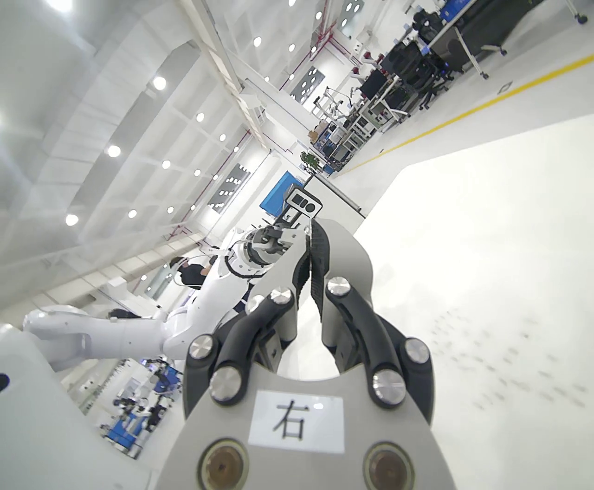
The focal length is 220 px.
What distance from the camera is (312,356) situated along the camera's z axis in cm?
47.4

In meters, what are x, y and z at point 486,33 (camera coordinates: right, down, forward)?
(1.996, -2.124, 2.182)

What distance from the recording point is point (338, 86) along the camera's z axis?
6068 mm

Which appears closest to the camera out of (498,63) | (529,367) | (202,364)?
(202,364)

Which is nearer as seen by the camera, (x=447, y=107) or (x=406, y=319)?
(x=406, y=319)

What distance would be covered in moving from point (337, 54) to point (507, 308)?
7801mm

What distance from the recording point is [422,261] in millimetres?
358

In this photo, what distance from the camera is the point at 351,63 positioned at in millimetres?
6090

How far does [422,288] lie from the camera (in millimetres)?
319

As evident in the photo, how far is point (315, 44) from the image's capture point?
6.135 m

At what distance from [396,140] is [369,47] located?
3754 millimetres

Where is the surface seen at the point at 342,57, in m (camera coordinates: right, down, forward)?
(1.140, -4.874, 6.124)

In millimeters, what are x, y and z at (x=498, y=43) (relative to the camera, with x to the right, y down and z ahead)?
(2337, -2211, 2393)

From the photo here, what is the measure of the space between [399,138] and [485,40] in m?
1.787

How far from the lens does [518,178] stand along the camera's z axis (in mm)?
287

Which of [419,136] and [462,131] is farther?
[419,136]

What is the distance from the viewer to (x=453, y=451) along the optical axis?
166 mm

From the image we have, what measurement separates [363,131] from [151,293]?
24.126ft

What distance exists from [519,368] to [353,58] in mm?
7713

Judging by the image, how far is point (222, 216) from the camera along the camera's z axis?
6321 mm

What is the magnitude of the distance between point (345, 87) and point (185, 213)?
584.5cm

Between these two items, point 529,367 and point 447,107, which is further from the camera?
point 447,107

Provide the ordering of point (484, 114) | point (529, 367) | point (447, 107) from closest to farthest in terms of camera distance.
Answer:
point (529, 367)
point (484, 114)
point (447, 107)
